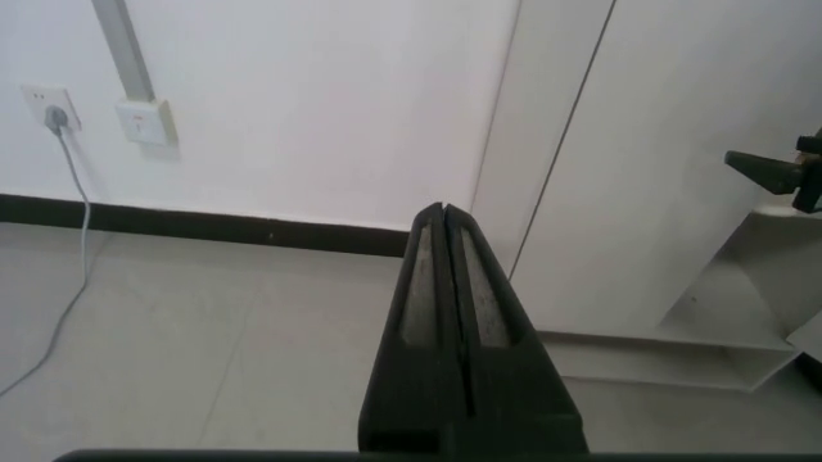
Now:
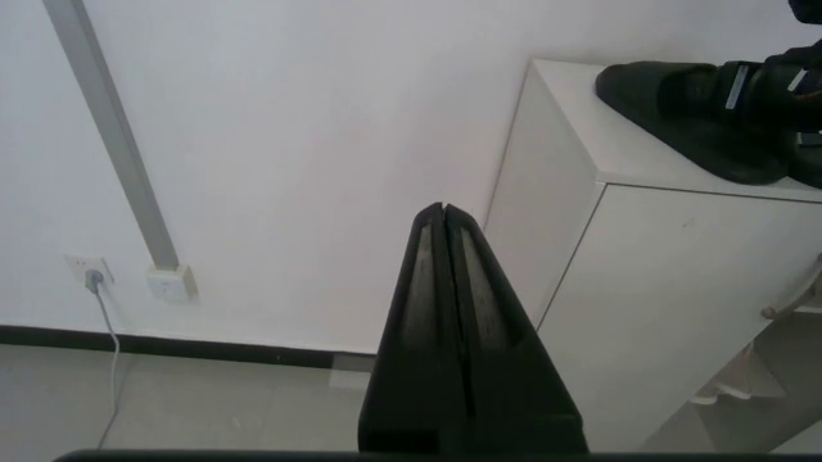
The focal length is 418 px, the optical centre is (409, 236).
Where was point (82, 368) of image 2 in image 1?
[48, 247]
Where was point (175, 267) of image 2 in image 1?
[150, 99]
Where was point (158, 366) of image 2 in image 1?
[135, 246]
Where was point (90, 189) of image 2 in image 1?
out of view
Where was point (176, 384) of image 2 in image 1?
[154, 263]
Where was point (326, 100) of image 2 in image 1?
out of view
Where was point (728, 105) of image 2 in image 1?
out of view
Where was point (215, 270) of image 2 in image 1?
[197, 105]
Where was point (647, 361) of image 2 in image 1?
[727, 83]
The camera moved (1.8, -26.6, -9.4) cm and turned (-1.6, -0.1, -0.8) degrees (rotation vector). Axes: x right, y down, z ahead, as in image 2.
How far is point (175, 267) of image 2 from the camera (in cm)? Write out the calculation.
Match in image 1: (150, 99)
Lens distortion: small
Without the rotation = (150, 99) rotated by (1.6, 0.1, 0.8) degrees = (151, 82)
Shift in y = 82 - 267 = -185 px
Pixels from centre = 82 - 236 = -154 px
Depth = (focal length · move down - pixels from centre · move ahead) / shift = (418 · (-26.6) - (-154) · (-9.4)) / (-185) = (-11118.8 - 1447.6) / (-185) = -12566.4 / (-185) = 67.9 cm
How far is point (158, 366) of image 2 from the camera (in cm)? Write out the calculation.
Match in image 1: (135, 246)
Lens distortion: small
Without the rotation = (135, 246) rotated by (1.6, 0.1, 0.8) degrees = (136, 231)
Shift in y = 231 - 366 = -135 px
Pixels from centre = 231 - 236 = -5 px
Depth = (focal length · move down - pixels from centre · move ahead) / shift = (418 · (-26.6) - (-5) · (-9.4)) / (-135) = (-11118.8 - 47) / (-135) = -11165.8 / (-135) = 82.7 cm
